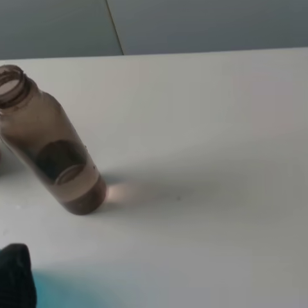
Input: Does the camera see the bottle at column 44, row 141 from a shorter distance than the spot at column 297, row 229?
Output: Yes.
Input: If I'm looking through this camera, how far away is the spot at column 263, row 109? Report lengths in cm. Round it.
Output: 55 centimeters.
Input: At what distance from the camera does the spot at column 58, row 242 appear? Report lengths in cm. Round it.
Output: 49 centimeters.
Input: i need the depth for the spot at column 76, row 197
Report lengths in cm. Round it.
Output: 47 centimeters.
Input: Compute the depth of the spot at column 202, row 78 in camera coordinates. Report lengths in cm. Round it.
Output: 61 centimeters.
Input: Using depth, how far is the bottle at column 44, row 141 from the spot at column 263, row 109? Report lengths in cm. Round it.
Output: 32 centimeters.
